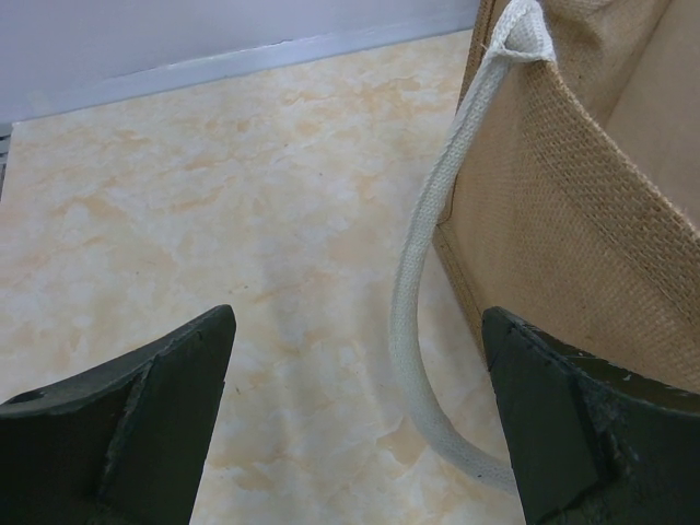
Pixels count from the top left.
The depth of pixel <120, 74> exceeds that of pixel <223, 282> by 0.141 metres.
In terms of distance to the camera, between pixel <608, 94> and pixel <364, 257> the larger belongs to pixel <364, 257>.
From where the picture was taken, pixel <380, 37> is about 0.561 metres away.
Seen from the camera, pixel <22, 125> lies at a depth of 0.495 metres.
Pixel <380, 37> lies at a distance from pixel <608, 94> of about 0.366 metres.
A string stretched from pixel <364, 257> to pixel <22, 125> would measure 0.441 metres.
